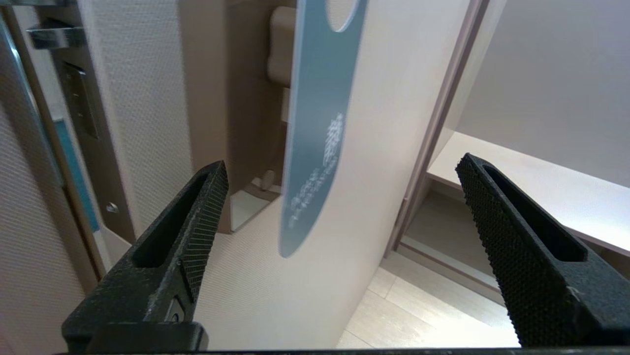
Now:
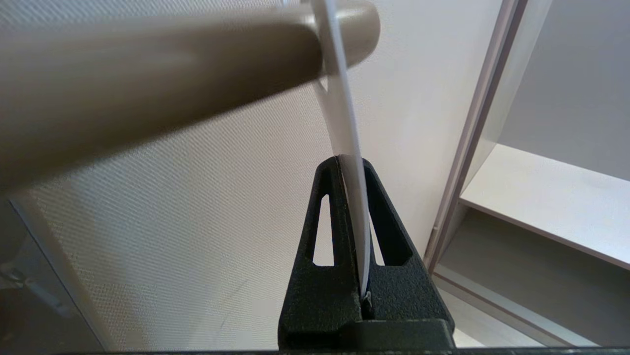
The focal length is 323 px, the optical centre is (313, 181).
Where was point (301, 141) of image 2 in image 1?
[363, 62]
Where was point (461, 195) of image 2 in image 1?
[428, 170]
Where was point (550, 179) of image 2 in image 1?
[497, 160]
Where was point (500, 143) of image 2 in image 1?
[457, 131]
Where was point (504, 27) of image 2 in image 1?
[472, 22]
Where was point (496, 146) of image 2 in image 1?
[454, 133]
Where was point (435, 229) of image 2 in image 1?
[405, 199]
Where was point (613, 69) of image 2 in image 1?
[547, 70]
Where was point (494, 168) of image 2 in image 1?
[453, 150]
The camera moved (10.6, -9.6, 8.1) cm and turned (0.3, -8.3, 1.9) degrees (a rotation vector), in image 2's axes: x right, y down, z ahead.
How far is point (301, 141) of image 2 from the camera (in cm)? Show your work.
In image 1: (363, 62)
Lens distortion: small
Without the rotation = (363, 62) rotated by (-0.3, 8.3, -1.9) degrees = (408, 58)
Disparity in x = 408 - 301 = 107 px
Pixels from centre = 408 - 313 = 95 px
Depth = (focal length * move right - pixels from centre * move ahead) / disparity = (323 * 10.6 - 95 * 8.1) / 107 = (3423.8 - 769.5) / 107 = 2654.3 / 107 = 24.8 cm
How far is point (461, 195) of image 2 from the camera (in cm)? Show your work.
In image 1: (428, 170)
Lens distortion: small
Without the rotation = (428, 170) rotated by (-0.3, 8.3, -1.9) degrees = (484, 166)
Disparity in y = 166 - 195 = -29 px
Pixels from centre = 166 - 181 = -15 px
Depth = (focal length * move down - pixels from centre * move ahead) / disparity = (323 * (-9.6) - (-15) * 8.1) / (-29) = (-3100.8 - (-121.5)) / (-29) = -2979.3 / (-29) = 102.7 cm
